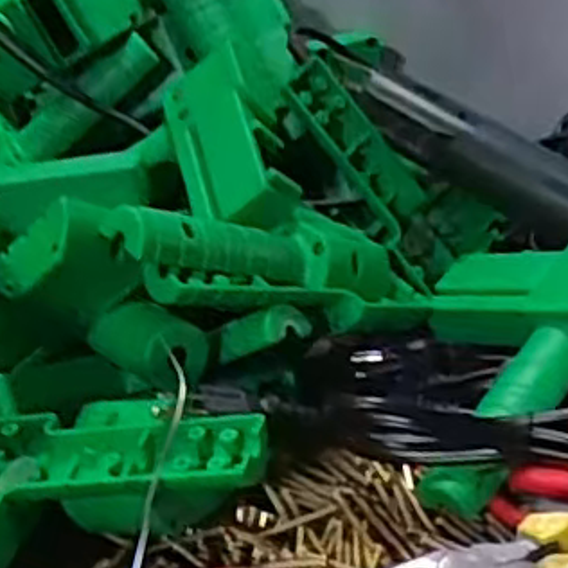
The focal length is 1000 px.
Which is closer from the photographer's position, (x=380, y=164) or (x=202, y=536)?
(x=202, y=536)

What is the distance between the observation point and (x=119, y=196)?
1.605ft

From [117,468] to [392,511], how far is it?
0.121 m

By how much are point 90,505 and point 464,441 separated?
6.03 inches

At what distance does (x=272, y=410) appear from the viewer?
419 mm

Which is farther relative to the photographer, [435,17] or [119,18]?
[435,17]

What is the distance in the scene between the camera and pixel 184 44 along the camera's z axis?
1.991 feet

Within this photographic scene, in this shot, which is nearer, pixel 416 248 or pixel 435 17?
pixel 416 248

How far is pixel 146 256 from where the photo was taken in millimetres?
416

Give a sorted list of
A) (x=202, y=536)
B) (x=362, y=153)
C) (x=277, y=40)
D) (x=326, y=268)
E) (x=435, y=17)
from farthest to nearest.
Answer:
(x=435, y=17) → (x=277, y=40) → (x=362, y=153) → (x=326, y=268) → (x=202, y=536)

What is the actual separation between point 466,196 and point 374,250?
0.258 feet

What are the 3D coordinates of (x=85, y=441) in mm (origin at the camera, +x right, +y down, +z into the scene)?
(-82, 65, 412)

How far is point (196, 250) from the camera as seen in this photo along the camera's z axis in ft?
1.432

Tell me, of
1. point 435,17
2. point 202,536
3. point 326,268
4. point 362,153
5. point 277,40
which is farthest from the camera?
point 435,17

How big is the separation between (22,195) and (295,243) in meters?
0.132

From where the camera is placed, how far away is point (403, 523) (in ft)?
1.388

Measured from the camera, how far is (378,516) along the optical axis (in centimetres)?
42.3

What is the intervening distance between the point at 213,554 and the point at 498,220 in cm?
28.1

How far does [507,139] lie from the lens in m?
0.531

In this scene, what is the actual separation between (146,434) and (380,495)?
114 mm

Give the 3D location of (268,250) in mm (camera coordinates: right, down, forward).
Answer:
(-7, -15, 471)

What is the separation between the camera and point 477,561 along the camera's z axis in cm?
35.4

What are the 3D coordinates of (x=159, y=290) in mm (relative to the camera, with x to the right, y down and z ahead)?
(-54, 3, 432)
